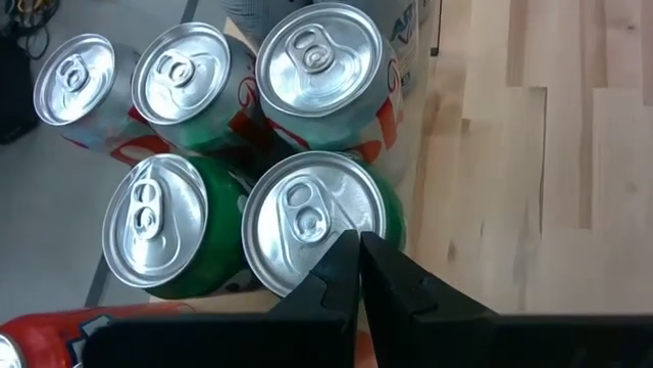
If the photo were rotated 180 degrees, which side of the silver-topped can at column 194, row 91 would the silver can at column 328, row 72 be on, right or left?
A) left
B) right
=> A) left
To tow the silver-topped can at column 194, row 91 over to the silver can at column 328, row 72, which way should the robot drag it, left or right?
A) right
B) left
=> A) right
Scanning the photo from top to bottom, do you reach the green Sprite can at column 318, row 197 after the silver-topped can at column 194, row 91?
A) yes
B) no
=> A) yes
